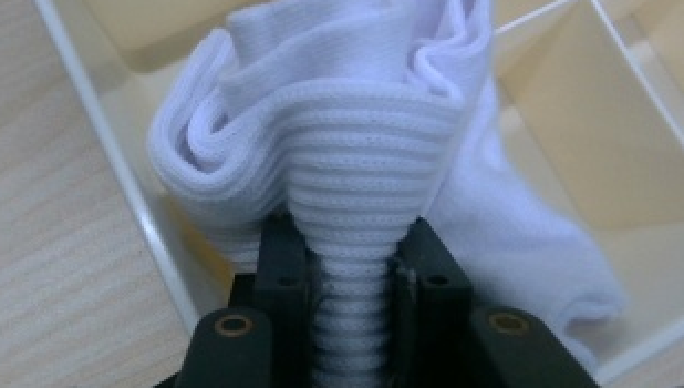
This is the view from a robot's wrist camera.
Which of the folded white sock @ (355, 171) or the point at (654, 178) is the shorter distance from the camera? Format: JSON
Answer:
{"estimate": "folded white sock @ (355, 171)"}
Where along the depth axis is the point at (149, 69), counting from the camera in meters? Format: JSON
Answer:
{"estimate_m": 0.156}
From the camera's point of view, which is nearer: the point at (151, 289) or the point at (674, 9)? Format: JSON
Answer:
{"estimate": "point at (151, 289)"}
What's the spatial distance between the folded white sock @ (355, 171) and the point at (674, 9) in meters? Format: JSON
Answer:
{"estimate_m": 0.151}
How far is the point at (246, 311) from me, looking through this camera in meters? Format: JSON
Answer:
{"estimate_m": 0.072}
